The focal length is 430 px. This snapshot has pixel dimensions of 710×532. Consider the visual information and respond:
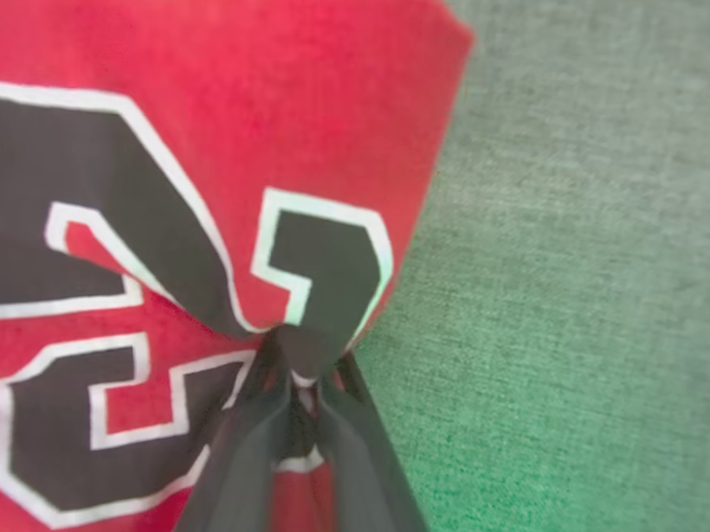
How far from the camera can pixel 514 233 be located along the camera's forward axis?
0.298 ft

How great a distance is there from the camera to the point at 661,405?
90 millimetres

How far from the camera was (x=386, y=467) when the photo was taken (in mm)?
62

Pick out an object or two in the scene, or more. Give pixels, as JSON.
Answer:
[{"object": "garment", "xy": [177, 123]}]

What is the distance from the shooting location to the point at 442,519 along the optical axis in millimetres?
93

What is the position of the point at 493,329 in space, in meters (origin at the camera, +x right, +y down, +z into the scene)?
(0.027, 0.013, 0.091)

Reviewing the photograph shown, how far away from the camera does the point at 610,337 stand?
91mm

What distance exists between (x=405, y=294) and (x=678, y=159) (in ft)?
0.19

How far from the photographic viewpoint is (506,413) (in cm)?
9.1

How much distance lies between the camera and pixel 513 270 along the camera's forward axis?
3.58 inches

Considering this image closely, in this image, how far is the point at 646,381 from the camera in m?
0.09

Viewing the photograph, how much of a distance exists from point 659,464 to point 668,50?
0.265 ft

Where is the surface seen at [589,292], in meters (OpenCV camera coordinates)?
(0.045, 0.005, 0.091)
